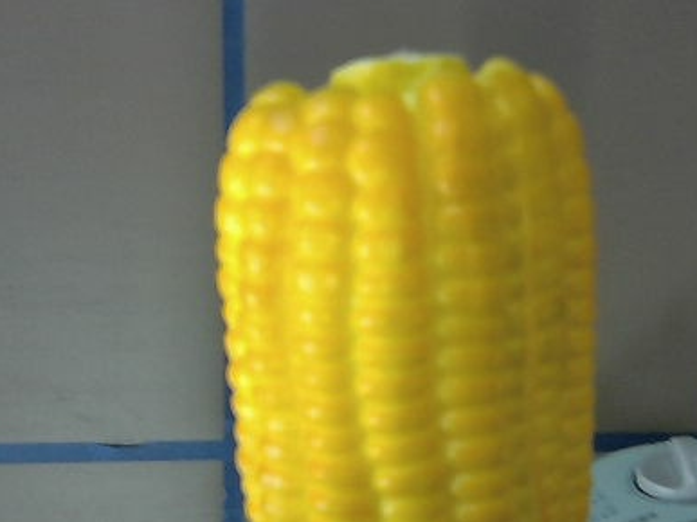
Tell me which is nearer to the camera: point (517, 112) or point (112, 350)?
point (517, 112)

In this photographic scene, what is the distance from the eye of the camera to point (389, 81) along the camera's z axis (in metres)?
0.10

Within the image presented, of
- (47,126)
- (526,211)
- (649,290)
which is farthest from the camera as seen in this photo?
(649,290)

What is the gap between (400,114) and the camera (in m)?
0.10

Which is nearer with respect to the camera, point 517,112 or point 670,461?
point 517,112

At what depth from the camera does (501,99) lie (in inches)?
3.81

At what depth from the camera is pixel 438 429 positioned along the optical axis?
0.10m

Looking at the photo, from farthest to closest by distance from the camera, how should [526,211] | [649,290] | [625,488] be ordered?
1. [649,290]
2. [625,488]
3. [526,211]

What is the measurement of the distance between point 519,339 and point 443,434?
1.4 centimetres

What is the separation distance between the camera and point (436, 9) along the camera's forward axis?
0.39 m

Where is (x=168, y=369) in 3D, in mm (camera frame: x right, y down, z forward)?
(-85, 51, 390)

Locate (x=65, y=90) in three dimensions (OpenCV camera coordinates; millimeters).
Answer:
(-126, -76, 376)

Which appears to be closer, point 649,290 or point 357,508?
point 357,508

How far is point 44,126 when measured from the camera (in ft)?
1.24

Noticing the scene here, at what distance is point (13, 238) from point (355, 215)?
32.6 cm

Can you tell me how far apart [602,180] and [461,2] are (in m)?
0.11

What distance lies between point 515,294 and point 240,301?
0.03 meters

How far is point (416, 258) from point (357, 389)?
0.02m

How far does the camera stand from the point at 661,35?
39.4 cm

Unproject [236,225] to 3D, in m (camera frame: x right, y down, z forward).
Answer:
(-0.013, -0.004, 0.101)

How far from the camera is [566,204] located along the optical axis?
101mm

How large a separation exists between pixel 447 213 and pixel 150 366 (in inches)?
12.58

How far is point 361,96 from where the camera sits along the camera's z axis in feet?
0.32
